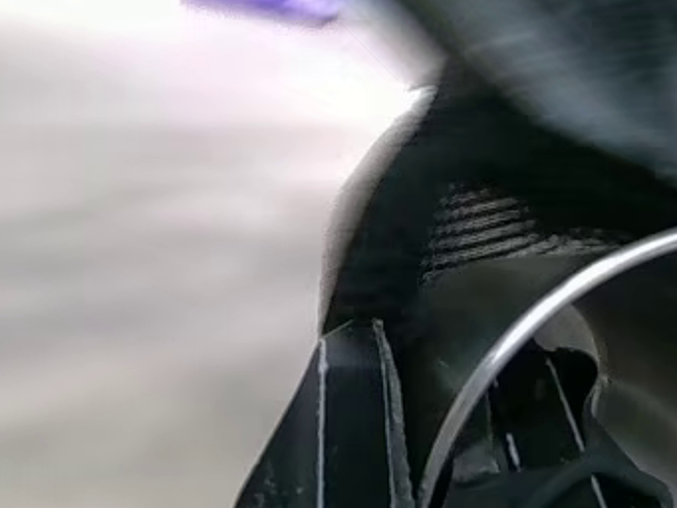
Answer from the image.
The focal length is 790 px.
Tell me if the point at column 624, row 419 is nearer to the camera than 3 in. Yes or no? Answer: no
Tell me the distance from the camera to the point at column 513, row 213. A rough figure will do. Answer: 3 in
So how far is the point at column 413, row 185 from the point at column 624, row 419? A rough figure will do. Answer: 2 in
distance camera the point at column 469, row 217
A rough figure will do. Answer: 4 in
